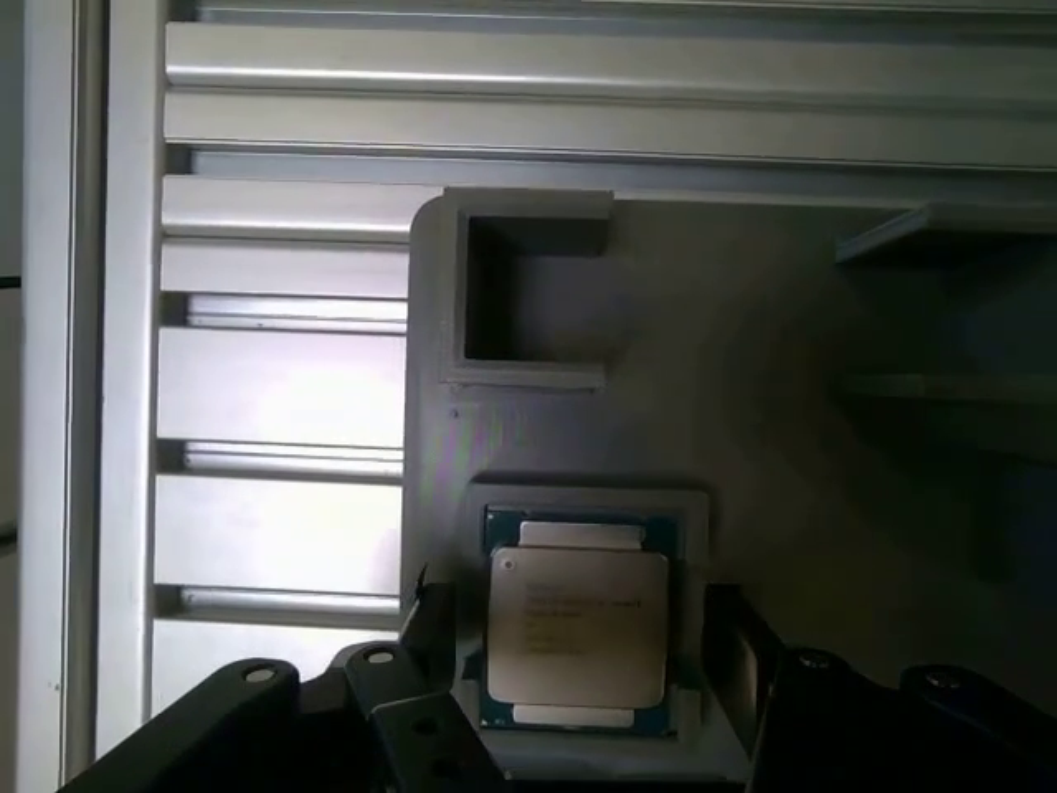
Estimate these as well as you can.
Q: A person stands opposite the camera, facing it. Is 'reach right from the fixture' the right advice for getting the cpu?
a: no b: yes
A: b
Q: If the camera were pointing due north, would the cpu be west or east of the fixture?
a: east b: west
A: b
